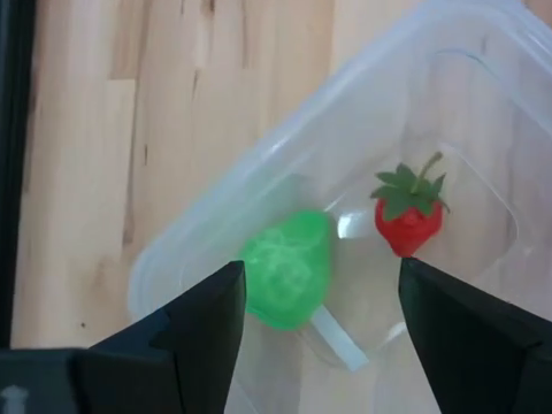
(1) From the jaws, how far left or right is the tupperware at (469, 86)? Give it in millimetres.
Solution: Right: 86 mm.
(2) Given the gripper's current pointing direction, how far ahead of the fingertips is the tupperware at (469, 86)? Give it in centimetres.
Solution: 10.9 cm.
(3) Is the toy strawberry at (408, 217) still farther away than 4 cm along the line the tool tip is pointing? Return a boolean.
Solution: True
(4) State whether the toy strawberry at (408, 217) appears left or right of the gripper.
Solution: Right.
